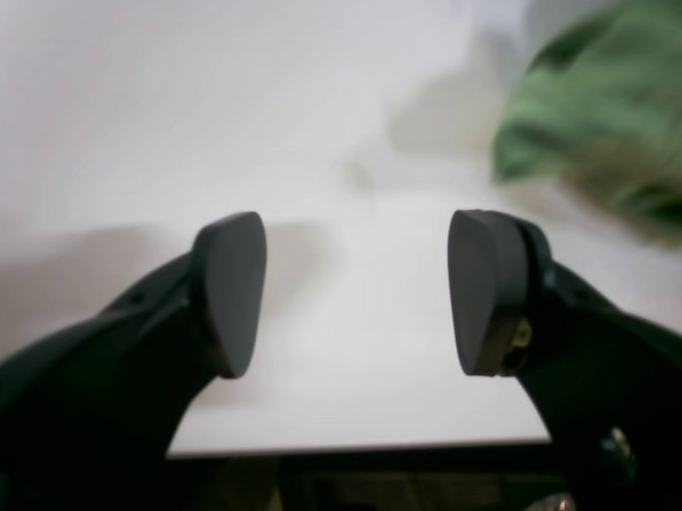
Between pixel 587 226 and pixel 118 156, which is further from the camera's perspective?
pixel 118 156

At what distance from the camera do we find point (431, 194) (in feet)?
0.518

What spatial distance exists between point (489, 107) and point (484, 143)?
0.044ft

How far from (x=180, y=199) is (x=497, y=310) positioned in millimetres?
167

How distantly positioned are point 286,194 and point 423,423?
0.412ft

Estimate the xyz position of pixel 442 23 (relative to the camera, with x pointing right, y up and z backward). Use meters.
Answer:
(0.038, 0.087, -0.143)

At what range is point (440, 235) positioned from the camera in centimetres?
16.0

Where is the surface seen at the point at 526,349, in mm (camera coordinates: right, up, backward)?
(38, -19, -77)

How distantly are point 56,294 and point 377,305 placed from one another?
0.191 metres

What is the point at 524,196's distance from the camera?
0.148 meters

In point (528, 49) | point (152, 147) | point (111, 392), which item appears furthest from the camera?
point (152, 147)

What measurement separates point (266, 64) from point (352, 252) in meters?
0.088

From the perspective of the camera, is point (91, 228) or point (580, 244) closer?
point (580, 244)

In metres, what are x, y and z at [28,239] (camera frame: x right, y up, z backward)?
(-0.177, 0.009, -0.230)

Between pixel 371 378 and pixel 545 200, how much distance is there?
4.38 inches

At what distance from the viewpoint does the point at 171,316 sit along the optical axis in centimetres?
7.3

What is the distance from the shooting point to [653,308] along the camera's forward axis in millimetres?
142

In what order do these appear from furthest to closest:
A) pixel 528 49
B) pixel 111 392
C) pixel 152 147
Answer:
pixel 152 147, pixel 528 49, pixel 111 392

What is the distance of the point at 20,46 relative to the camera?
20.1cm

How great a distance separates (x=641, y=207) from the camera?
135 mm

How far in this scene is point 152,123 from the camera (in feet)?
0.619

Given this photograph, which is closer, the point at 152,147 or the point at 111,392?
the point at 111,392

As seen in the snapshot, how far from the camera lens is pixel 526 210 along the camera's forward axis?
0.149 metres
